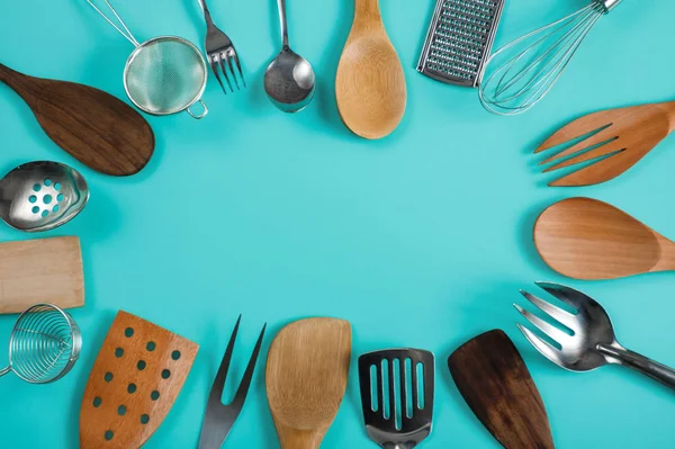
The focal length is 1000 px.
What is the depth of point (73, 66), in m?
0.84
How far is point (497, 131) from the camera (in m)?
0.83
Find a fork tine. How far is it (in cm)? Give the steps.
Location: (224, 367)
Edges: (214, 400), (240, 315)
Size in the image = sqrt((240 - 214)^2 + (400 - 315)^2) = 89 px
Actual size ≈ 7.1 cm
Depth = focal length * actual size / size in the image = 1000 * 7.1 / 89 = 79.8 cm
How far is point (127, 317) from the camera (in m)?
0.81
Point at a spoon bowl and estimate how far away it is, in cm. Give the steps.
Location: (289, 81)
Edges: (285, 46), (294, 111)
Size in the image = sqrt((294 - 285)^2 + (111 - 46)^2) = 66 px
Actual size ≈ 5.4 cm
Depth = focal length * actual size / size in the image = 1000 * 5.4 / 66 = 81.8 cm
